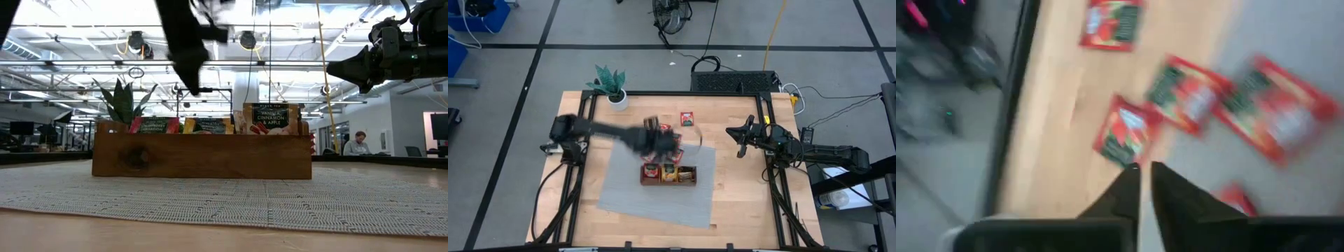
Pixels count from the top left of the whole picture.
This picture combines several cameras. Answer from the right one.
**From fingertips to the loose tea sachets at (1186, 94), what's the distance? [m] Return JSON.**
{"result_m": 0.137}

